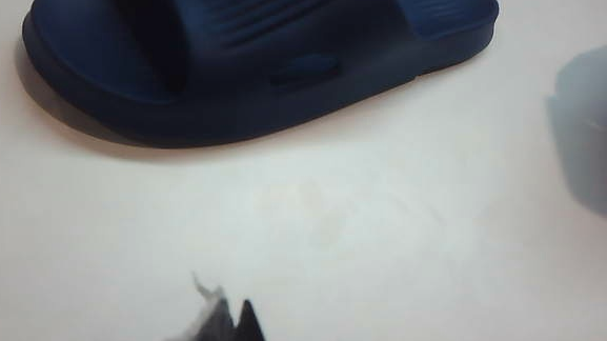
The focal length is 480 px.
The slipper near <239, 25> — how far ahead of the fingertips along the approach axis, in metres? 0.131
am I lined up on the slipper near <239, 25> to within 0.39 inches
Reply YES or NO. NO
